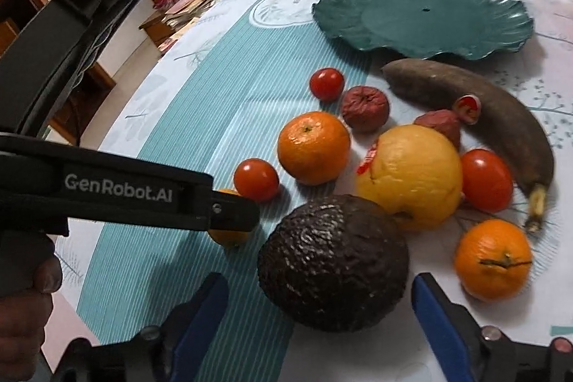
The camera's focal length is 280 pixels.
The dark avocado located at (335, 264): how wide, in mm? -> Approximately 57 millimeters.
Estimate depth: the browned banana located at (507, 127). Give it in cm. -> Close to 13.4 centimeters.
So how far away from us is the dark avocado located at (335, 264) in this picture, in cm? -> I'd say 9.7 centimeters.
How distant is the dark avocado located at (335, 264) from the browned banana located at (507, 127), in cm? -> 12.9 centimeters or so.
